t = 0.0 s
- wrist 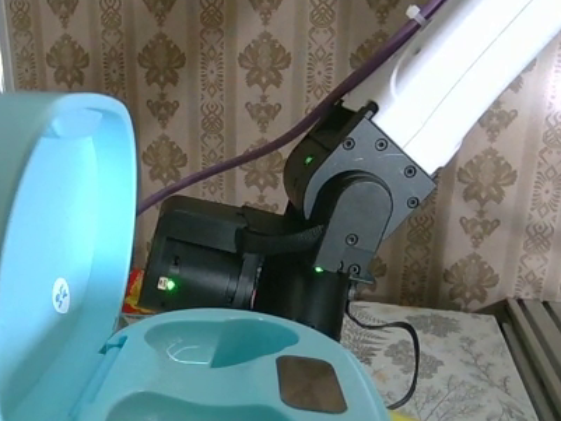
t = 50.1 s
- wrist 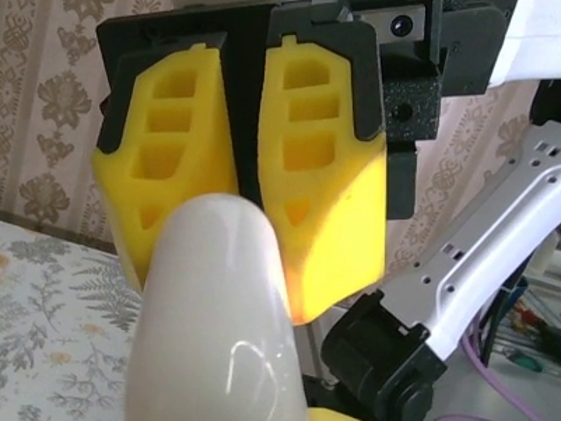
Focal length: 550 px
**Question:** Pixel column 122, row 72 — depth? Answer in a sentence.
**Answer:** I'd estimate 0.135 metres.

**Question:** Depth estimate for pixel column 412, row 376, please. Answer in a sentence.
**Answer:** The camera is 0.407 metres from pixel column 412, row 376.

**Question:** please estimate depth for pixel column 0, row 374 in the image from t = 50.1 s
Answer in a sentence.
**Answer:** The camera is 0.423 metres from pixel column 0, row 374 in the image from t = 50.1 s.

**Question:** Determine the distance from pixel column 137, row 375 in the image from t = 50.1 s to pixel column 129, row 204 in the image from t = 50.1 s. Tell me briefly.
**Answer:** Approximately 0.050 metres.

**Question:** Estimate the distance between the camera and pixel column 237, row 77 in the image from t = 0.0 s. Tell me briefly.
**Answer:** About 0.720 metres.

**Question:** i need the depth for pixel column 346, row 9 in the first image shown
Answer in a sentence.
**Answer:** The camera is 0.682 metres from pixel column 346, row 9 in the first image shown.

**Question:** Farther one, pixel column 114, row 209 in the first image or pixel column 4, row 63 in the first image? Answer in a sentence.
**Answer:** Pixel column 4, row 63 in the first image is the more distant one.

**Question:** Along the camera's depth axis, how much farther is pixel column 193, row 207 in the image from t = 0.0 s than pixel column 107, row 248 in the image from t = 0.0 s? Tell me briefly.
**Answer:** Around 0.196 metres, I think.

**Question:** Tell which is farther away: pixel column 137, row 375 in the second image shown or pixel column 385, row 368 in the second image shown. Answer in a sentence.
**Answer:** Pixel column 385, row 368 in the second image shown, it's more distant.

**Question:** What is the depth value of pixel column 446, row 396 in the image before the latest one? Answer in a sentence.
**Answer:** Pixel column 446, row 396 in the image before the latest one sits about 0.513 metres away.

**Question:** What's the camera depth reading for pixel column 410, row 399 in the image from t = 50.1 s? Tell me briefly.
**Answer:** Maybe 0.404 metres.

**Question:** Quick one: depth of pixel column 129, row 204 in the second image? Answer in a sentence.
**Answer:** The camera is 0.106 metres from pixel column 129, row 204 in the second image.

